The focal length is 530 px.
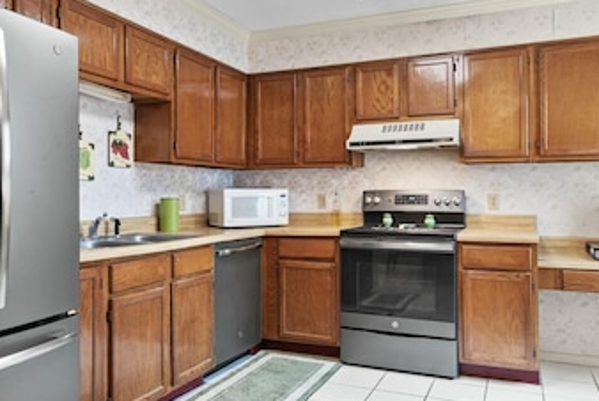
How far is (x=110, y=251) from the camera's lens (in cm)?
252

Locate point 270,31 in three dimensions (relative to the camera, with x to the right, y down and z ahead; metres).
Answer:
(-0.25, -1.44, 4.48)

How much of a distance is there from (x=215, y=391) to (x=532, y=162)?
2.64 meters

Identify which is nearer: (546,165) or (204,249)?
(204,249)

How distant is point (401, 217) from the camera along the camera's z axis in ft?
13.8

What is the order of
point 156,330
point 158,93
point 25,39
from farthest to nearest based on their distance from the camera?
point 158,93 > point 156,330 > point 25,39

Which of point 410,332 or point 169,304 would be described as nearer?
point 169,304

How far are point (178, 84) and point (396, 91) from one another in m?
1.64

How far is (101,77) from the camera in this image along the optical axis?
9.49ft

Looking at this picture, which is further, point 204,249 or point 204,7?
point 204,7

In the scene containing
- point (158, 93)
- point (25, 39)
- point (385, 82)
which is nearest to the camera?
point (25, 39)

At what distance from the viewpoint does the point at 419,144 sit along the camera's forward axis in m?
3.78

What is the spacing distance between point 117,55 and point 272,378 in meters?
2.20

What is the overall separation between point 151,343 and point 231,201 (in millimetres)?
1476

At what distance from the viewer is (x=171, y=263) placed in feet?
9.69

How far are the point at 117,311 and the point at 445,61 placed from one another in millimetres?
2841

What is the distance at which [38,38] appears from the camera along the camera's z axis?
6.37ft

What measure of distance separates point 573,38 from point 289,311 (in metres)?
2.75

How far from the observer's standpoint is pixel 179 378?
3023 millimetres

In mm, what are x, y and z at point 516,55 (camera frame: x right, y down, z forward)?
(1518, -1008, 3697)

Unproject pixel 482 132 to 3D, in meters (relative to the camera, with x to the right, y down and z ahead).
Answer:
(1.31, -0.49, 3.78)

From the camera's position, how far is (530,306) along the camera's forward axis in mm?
3292

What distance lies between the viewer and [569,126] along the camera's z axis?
358 cm
